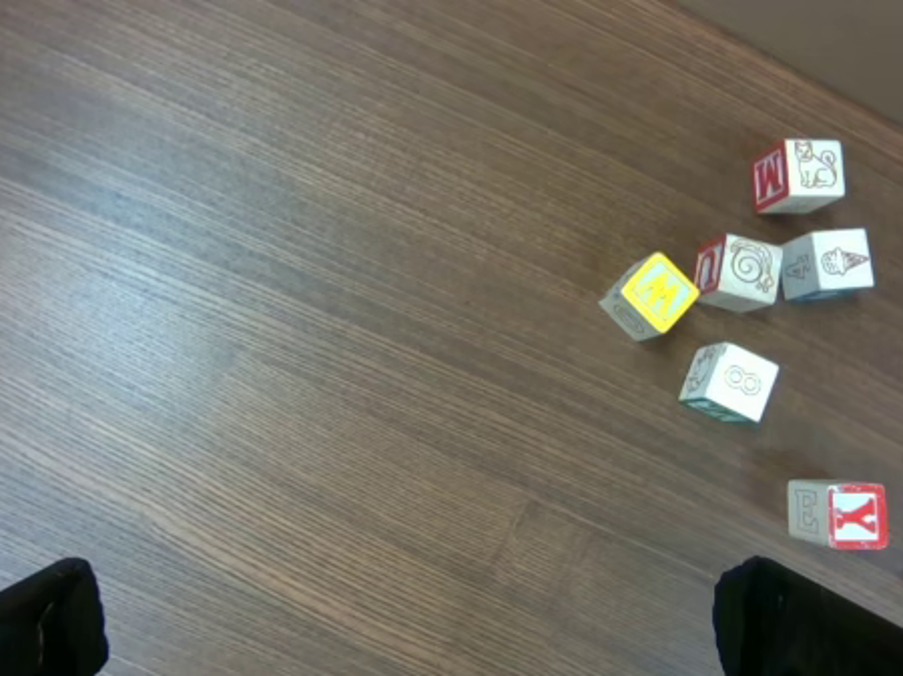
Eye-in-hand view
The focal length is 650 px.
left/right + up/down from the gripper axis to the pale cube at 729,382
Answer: right 14.9 cm and down 7.4 cm
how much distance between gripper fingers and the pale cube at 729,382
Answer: 26.5 cm
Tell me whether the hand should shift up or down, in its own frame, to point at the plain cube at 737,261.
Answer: down
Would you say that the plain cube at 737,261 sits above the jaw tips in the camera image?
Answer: yes
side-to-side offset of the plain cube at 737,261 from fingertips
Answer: right 15.6 cm
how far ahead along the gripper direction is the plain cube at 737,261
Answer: 23.8 cm
